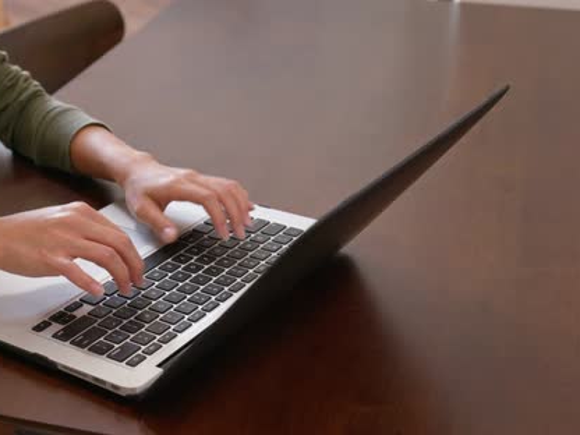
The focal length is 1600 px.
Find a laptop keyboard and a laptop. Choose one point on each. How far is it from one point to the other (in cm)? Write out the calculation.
Laptop keyboard: at (169, 292), depth: about 122.7 cm
Laptop: at (176, 283), depth: about 124.0 cm
Difference in the image plane: about 0.8 cm
Depth difference = 124.0 - 122.7 = 1.3 cm
Total distance = sqrt(difference in the image plane^2 + depth difference^2) = sqrt(0.8^2 + 1.3^2) = 1.5 cm
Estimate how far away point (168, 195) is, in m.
1.35
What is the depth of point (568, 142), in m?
1.51
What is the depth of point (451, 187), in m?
1.43
